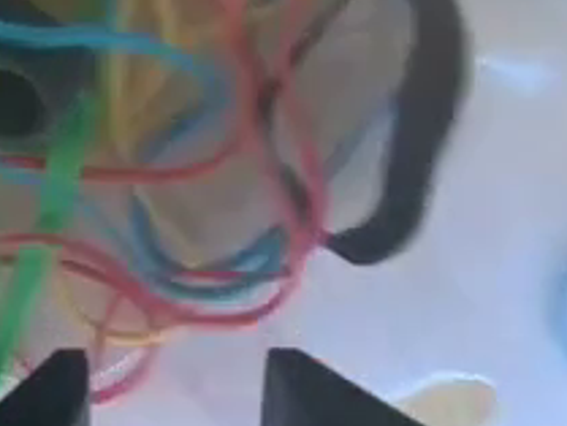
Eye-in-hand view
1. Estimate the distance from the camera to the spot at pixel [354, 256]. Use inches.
Around 7.2 inches.
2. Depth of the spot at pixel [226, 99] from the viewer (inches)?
It's 6.7 inches away.
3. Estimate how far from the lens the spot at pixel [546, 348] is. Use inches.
It's roughly 7.8 inches from the lens.
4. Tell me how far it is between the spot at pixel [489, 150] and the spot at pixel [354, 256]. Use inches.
I get 1.3 inches.
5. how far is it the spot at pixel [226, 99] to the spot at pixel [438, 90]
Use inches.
It comes to 1.5 inches.
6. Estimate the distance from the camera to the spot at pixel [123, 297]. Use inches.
Around 7.1 inches.
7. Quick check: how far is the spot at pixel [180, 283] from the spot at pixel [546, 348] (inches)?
Estimated: 3.1 inches.
